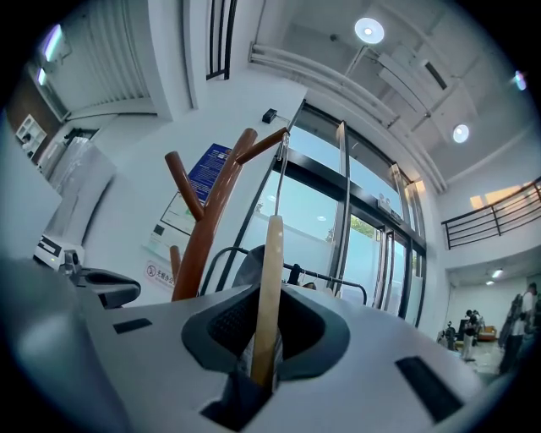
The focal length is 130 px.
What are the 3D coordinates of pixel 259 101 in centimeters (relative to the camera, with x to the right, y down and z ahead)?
(-12.0, -134.7, 114.9)

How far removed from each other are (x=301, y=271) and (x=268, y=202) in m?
0.74

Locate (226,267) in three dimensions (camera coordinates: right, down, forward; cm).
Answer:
(-31.8, 35.7, 87.6)

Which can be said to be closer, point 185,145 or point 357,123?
point 185,145

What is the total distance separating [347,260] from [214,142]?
167.9cm

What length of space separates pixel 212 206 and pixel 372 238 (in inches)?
75.59

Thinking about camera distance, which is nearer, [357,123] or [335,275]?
[335,275]

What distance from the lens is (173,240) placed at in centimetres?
60.4

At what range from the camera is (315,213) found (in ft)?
4.38

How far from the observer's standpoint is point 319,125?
2.17 meters

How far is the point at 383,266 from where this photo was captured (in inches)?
50.18

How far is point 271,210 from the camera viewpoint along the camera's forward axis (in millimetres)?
1210

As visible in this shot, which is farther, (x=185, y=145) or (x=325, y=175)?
(x=325, y=175)

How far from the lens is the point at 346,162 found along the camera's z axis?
61.82 inches

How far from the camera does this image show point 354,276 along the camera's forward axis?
3.937ft

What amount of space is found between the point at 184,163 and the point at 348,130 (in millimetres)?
3100

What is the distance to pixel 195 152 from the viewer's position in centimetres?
78.8
